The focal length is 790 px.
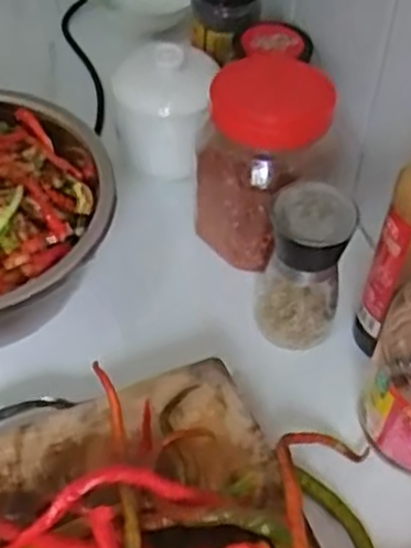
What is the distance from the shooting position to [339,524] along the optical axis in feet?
1.805

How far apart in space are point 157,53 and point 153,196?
13.2 cm

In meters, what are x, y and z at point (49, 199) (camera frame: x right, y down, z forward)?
(-0.122, -0.058, 0.618)

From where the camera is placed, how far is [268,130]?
0.585 meters

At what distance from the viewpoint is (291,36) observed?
706 mm

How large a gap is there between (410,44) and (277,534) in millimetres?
391

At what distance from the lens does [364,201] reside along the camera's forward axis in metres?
0.760

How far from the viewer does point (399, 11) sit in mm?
610

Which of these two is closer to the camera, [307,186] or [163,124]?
[307,186]

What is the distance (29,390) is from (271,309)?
0.672 ft

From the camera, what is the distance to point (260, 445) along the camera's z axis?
0.545 meters

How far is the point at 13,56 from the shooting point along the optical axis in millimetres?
1108

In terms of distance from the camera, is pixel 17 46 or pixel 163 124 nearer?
pixel 163 124

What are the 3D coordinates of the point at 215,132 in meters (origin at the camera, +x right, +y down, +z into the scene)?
(0.008, -0.114, 0.646)

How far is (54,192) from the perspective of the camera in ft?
2.037

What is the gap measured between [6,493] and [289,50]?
0.439 m

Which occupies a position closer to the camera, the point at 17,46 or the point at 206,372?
the point at 206,372

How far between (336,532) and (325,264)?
0.618 ft

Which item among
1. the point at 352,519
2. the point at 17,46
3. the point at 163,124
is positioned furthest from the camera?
the point at 17,46

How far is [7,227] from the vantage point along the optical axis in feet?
1.877

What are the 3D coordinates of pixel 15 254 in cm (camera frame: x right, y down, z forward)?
(-13.9, -1.4, 57.7)

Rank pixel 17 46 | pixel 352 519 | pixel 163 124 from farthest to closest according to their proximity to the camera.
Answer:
pixel 17 46
pixel 163 124
pixel 352 519

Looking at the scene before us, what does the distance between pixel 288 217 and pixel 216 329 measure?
0.149 meters
